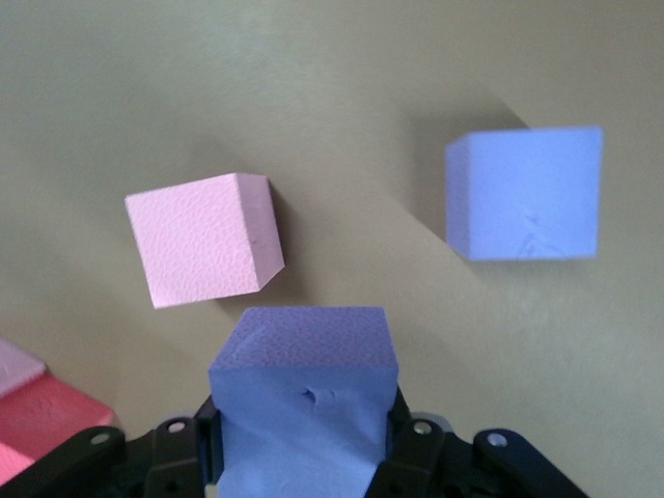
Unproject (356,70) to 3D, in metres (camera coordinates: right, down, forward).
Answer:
(0.013, -0.112, 0.244)

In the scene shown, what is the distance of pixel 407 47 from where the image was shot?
0.239 m

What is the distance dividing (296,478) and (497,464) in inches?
2.55

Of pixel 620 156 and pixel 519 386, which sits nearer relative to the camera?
pixel 620 156

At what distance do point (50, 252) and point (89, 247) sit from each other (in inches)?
1.20

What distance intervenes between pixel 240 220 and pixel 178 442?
0.115 meters

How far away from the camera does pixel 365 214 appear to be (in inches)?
10.10

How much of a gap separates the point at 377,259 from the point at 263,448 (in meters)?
0.153

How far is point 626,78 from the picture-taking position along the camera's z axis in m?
0.232

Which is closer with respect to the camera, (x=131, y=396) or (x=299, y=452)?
(x=299, y=452)

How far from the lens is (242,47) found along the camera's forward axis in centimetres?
24.8

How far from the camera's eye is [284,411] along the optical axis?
0.125 m

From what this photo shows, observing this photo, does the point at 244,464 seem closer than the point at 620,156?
Yes

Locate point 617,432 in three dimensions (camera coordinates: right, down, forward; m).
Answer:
(0.188, 0.119, 0.265)

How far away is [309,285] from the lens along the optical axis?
26.7 cm

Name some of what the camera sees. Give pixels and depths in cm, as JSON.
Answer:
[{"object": "purple cube", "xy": [303, 384], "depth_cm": 12.3}]

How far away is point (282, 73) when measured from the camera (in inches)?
9.76

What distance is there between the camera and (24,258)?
283 mm
